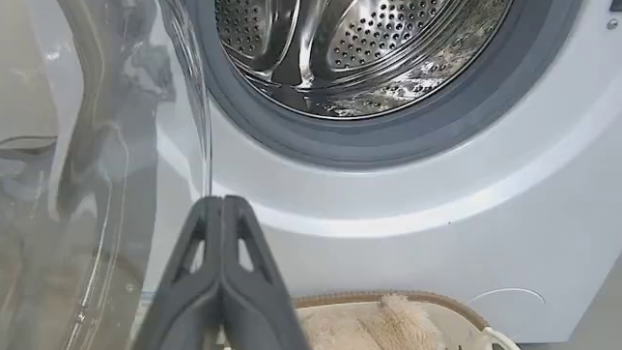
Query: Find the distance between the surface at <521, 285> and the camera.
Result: 61.5 cm.
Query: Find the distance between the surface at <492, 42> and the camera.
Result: 48.9 cm.
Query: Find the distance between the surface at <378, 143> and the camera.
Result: 50.7 cm.
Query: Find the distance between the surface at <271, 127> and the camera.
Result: 48.2 cm.
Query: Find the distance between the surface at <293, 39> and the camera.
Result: 81.7 cm.
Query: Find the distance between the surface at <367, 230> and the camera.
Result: 54.7 cm.
